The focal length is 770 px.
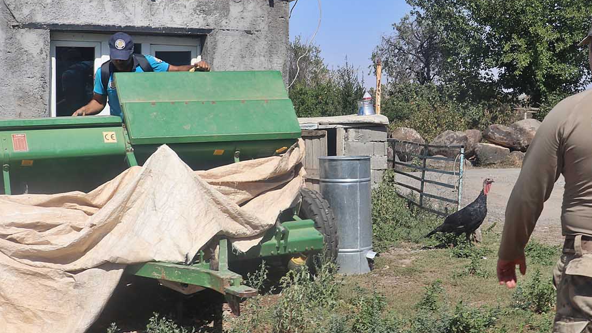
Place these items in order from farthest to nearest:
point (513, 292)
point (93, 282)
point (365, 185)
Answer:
point (365, 185)
point (513, 292)
point (93, 282)

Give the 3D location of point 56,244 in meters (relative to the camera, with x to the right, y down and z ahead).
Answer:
(-1.74, 0.56, 5.56)

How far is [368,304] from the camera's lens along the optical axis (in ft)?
20.8

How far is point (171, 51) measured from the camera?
929cm

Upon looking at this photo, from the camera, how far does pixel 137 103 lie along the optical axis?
656cm

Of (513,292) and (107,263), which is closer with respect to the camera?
(107,263)

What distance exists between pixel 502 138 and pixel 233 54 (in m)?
18.4

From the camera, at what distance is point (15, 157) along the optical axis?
614 cm

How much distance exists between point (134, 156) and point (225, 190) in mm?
823

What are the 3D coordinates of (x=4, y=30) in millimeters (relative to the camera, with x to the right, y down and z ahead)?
(-3124, -1452, 8284)

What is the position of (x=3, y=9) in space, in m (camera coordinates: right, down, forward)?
(-3.13, -1.68, 8.28)

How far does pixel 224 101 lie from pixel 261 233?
1.31 metres

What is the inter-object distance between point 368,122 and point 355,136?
292 millimetres

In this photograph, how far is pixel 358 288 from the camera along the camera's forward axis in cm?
704

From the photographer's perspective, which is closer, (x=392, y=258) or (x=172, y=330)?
(x=172, y=330)

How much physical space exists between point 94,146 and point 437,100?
2782 centimetres

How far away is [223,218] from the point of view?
238 inches

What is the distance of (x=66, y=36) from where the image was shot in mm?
8750

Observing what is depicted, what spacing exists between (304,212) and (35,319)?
297cm

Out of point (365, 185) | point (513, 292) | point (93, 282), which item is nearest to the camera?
point (93, 282)

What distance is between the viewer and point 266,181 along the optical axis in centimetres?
694

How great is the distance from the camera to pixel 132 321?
6.30 m
